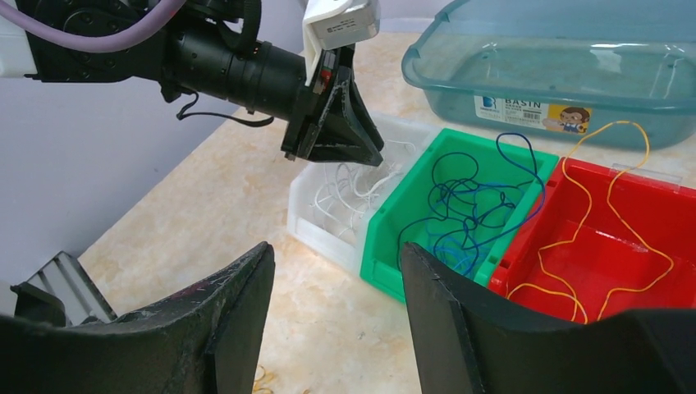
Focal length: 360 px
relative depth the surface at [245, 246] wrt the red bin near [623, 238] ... 164mm.
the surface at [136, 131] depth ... 655mm.
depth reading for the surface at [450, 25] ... 550mm.
